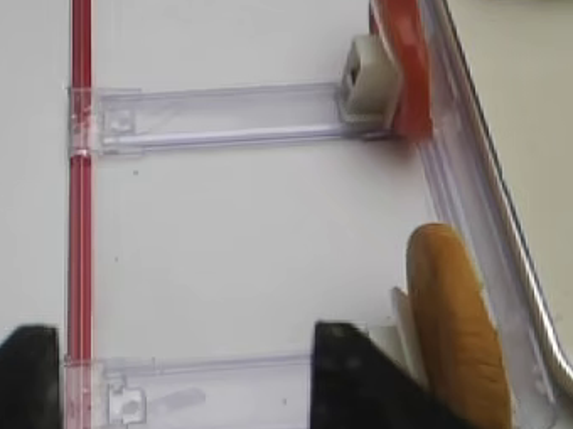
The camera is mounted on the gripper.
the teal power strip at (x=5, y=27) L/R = Not visible.
